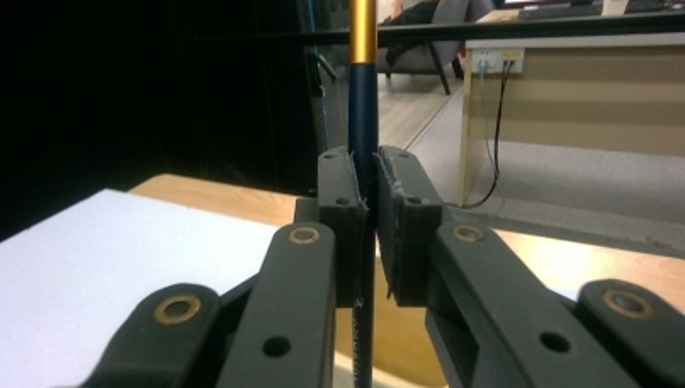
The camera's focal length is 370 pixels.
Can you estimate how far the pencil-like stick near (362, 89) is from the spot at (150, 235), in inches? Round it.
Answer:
19 inches
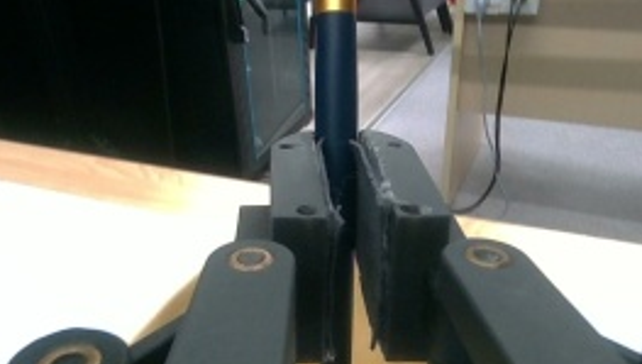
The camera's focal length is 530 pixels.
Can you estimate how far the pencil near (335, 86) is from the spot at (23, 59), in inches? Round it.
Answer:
56 inches
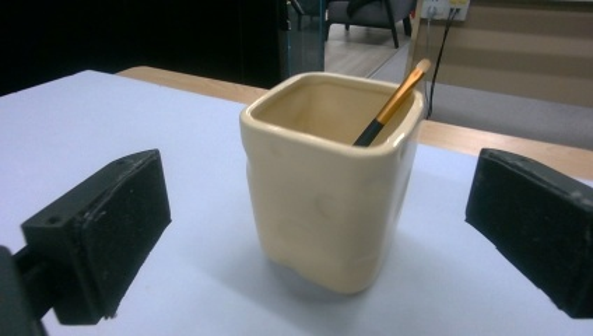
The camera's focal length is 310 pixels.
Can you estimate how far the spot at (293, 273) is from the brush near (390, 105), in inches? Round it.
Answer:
5 inches
